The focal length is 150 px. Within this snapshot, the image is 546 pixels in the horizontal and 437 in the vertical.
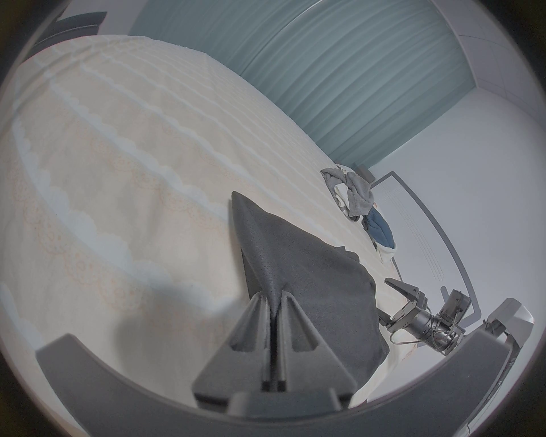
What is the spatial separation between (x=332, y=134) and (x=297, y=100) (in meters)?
0.491

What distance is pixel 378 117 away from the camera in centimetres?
112.1

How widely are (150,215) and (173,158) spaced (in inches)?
2.67

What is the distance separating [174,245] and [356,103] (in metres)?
1.744

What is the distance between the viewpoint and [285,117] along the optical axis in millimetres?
847

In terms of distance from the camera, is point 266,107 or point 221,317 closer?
point 221,317

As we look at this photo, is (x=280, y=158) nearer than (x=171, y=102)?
No

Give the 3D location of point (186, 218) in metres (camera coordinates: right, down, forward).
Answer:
(-0.066, -0.001, 0.106)

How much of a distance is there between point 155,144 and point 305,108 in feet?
4.976

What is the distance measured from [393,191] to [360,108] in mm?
873

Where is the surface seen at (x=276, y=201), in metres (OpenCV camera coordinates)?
(0.007, -0.025, 0.209)

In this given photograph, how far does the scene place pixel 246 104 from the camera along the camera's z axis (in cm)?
39.3

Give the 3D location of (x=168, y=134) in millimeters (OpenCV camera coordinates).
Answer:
(-115, -94, 131)

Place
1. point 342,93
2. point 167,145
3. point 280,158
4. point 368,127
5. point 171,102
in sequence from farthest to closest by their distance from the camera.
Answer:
point 368,127 → point 342,93 → point 280,158 → point 171,102 → point 167,145

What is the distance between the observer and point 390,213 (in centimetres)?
107.1

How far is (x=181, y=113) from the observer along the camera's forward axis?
16.2 cm

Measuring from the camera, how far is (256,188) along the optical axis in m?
0.191

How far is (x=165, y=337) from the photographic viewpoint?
0.056 metres

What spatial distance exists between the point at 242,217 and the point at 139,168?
0.100 m

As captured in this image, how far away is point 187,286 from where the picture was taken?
0.082 meters

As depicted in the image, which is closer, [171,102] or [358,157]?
[171,102]

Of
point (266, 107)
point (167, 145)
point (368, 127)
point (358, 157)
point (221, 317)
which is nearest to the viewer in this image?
point (221, 317)

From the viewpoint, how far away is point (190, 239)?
100mm
